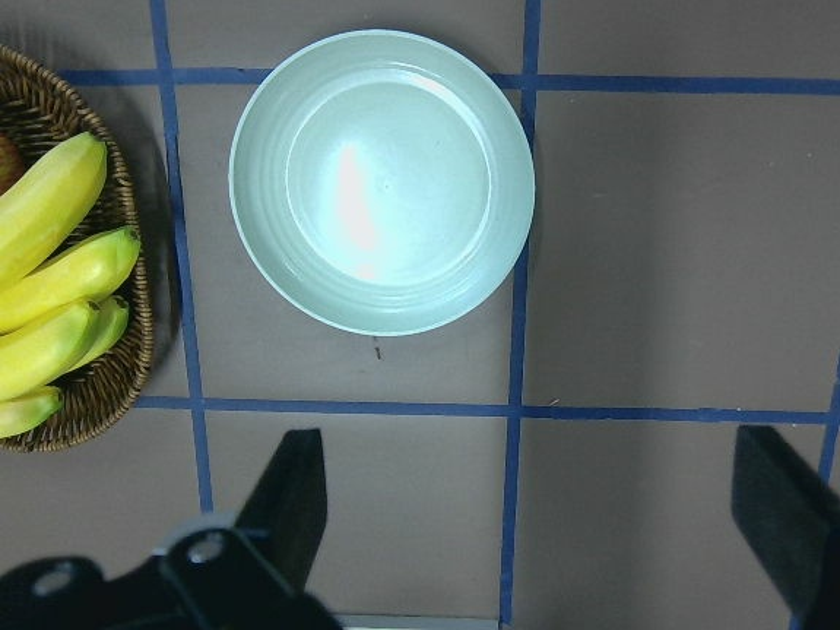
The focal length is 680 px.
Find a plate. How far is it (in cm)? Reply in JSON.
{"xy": [382, 180], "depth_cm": 46.2}
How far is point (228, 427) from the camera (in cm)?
52.4
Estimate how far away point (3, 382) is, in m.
0.421
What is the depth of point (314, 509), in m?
0.136
